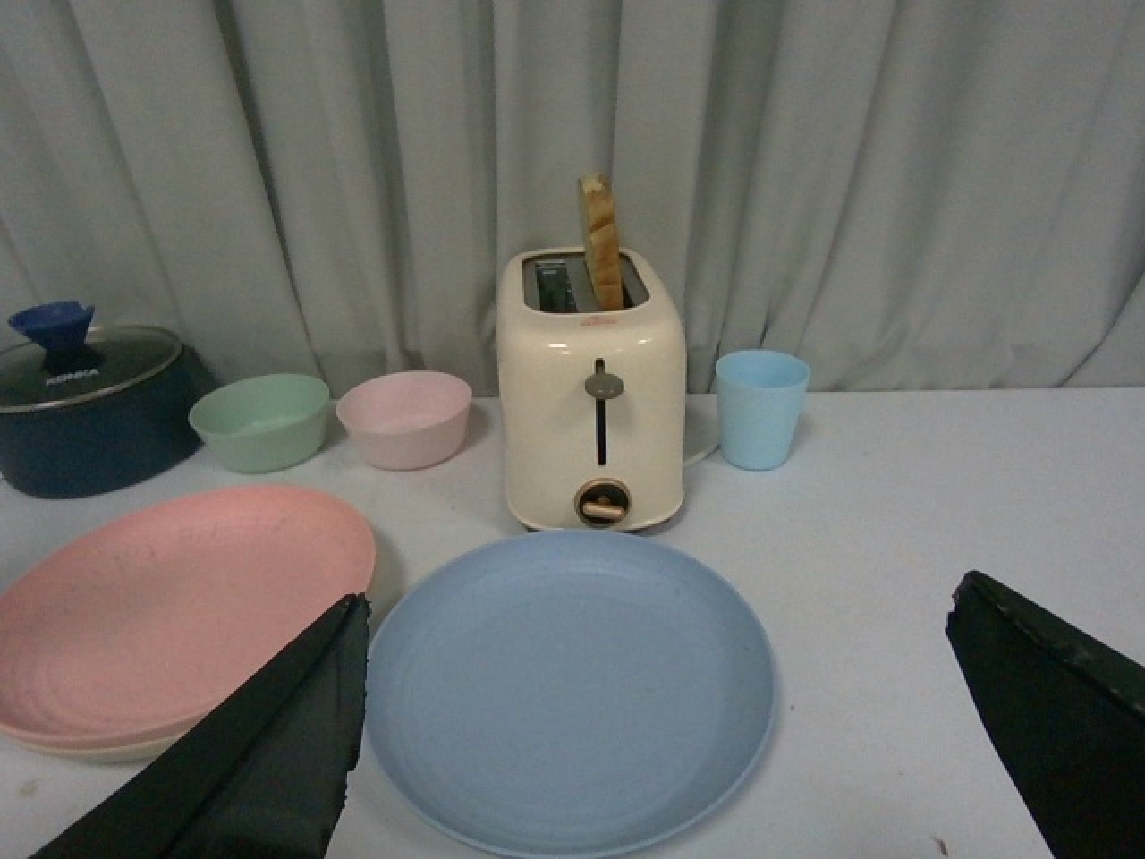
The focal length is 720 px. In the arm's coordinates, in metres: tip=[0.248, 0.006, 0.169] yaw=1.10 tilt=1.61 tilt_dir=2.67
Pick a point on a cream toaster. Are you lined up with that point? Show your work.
Cream toaster: at (591, 376)
Going straight down, the gripper lands: below the picture
Error right in the picture ≈ -0.002 m
Error up in the picture ≈ 0.333 m
Picture right, in the arm's axes = (cos(yaw), sin(yaw)) = (cos(1.10), sin(1.10)) = (0.454, 0.891)
Picture up, in the arm's axes = (-sin(yaw), cos(yaw)) = (-0.891, 0.454)
Move = error right × picture right + error up × picture up = -0.002 × (0.454, 0.891) + 0.333 × (-0.891, 0.454) = (-0.298, 0.149) m
New position = tip + move = (0.248, 0.006) + (-0.298, 0.149) = (-0.050, 0.155) m
Distance to move = √((-0.298)² + 0.149²) = 0.333 m
Lined up (within 0.02 m)? 0.333 ≥ 0.02, so no
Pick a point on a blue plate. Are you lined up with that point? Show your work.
Blue plate: at (569, 688)
Going straight down, the gripper lands: below the picture
Error right in the picture ≈ -0.018 m
Error up in the picture ≈ 0.214 m
Picture right, in the arm's axes = (cos(yaw), sin(yaw)) = (cos(1.10), sin(1.10)) = (0.454, 0.891)
Picture up, in the arm's axes = (-sin(yaw), cos(yaw)) = (-0.891, 0.454)
Move = error right × picture right + error up × picture up = -0.018 × (0.454, 0.891) + 0.214 × (-0.891, 0.454) = (-0.199, 0.081) m
New position = tip + move = (0.248, 0.006) + (-0.199, 0.081) = (0.049, 0.087) m
Distance to move = √((-0.199)² + 0.081²) = 0.215 m
Lined up (within 0.02 m)? 0.215 ≥ 0.02, so no
